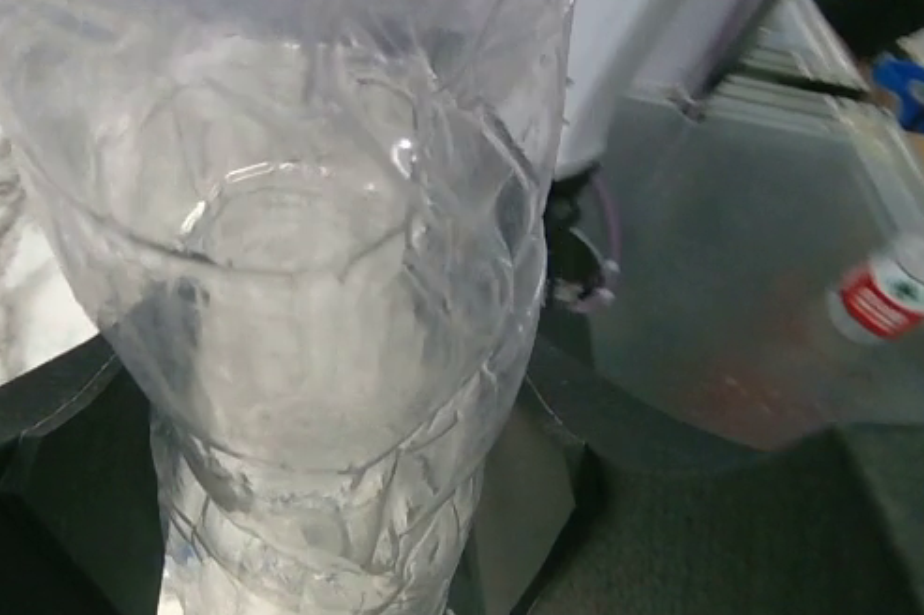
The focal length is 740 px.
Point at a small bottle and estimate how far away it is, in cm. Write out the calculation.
Position in the image: (900, 285)
Edges: (881, 250), (919, 325)
Apparent span = sqrt((919 - 881)^2 + (325 - 250)^2) = 84 px
Real span ≈ 7.0 cm
Distance from the camera = focal length * real span / apparent span = 740 * 7.0 / 84 = 61.7 cm
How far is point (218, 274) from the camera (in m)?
0.07
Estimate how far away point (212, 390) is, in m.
0.07
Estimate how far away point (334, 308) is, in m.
0.07
